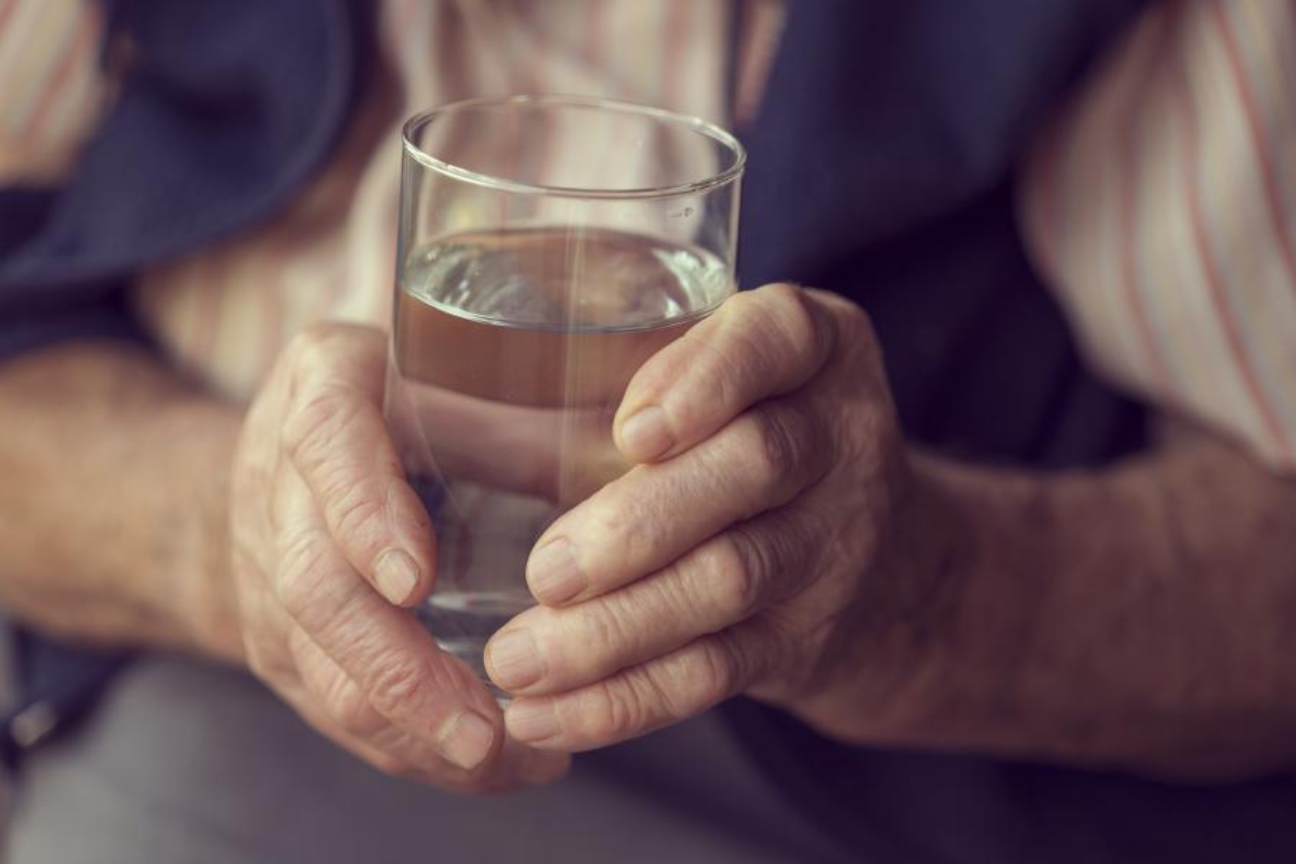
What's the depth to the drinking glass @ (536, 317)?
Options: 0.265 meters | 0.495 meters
0.495 meters
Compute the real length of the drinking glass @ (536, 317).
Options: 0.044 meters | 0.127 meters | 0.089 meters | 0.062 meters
0.127 meters
